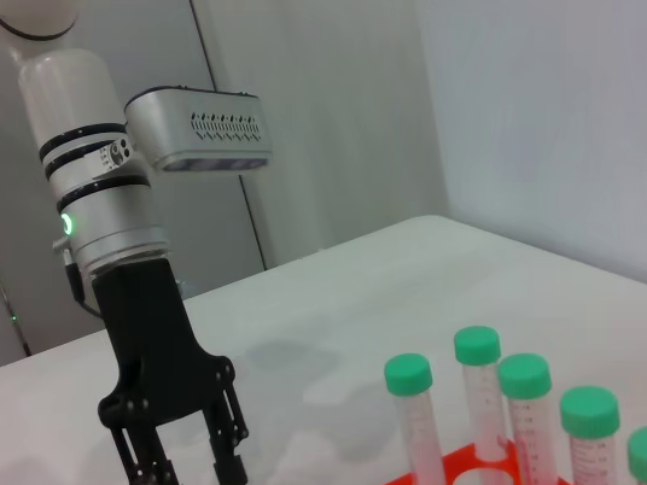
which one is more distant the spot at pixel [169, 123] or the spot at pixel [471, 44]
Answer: The spot at pixel [471, 44]
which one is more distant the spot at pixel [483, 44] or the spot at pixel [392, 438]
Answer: The spot at pixel [483, 44]
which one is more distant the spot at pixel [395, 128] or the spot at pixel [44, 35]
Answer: The spot at pixel [395, 128]
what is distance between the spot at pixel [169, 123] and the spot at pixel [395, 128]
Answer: About 0.954 m
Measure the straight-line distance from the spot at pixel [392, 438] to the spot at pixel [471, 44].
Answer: About 0.459 m
